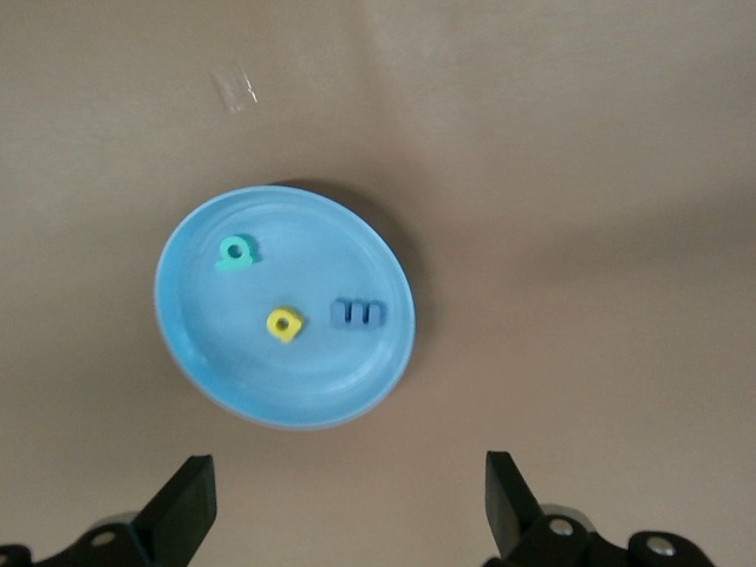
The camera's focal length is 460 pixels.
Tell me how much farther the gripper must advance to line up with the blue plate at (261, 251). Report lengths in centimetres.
about 18.9 cm
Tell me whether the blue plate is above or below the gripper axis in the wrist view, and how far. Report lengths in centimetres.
7.4 cm up
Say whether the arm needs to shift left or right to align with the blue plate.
left
